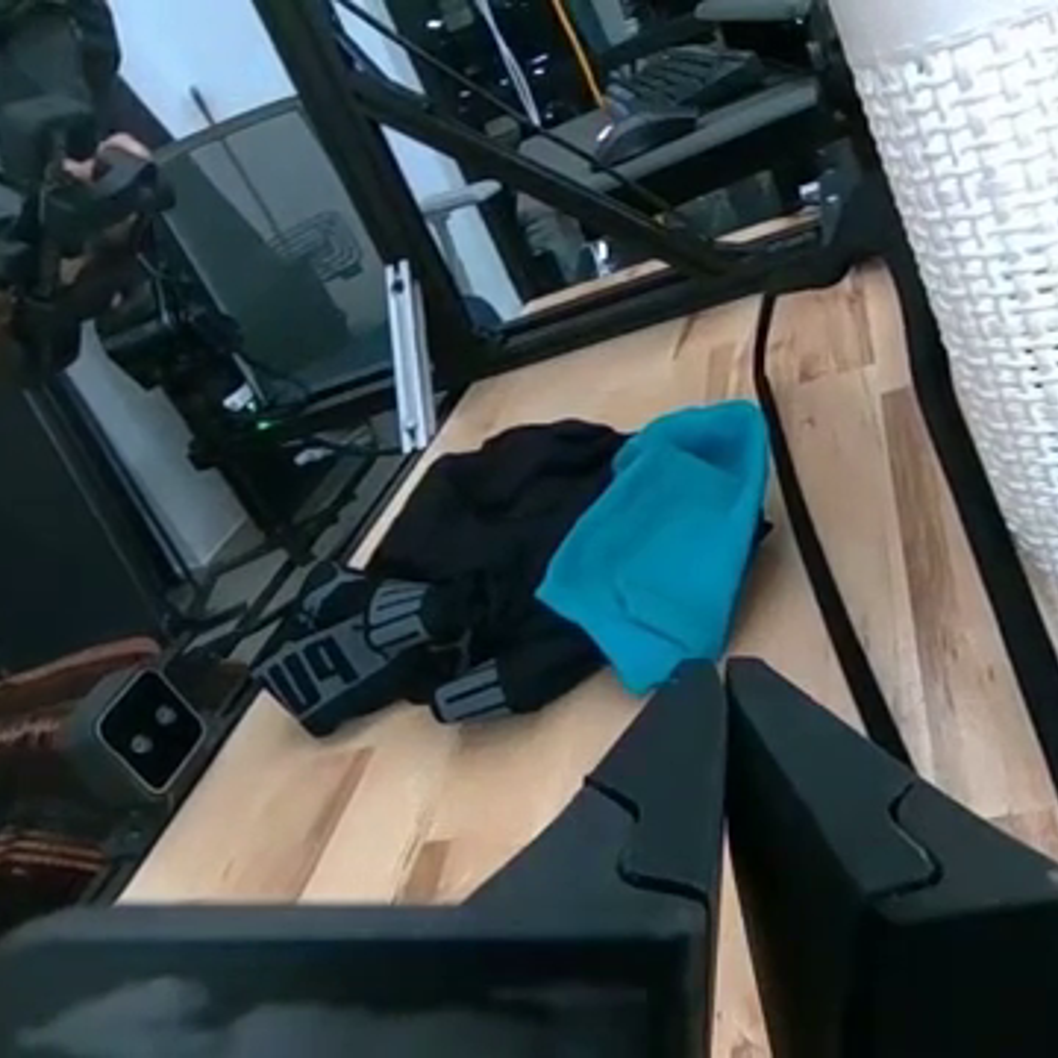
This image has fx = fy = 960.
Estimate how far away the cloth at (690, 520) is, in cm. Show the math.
Real size ≈ 12.0 cm
Opposite edges: (606, 654), (759, 413)
Apparent size = √((759 − 606)² + (654 − 413)²) = 285 px
Distance = focal length × real size / apparent size = 960 × 12.0 / 285 = 40.4 cm
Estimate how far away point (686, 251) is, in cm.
69.5
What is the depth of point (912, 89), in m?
0.15
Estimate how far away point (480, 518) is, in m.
0.42
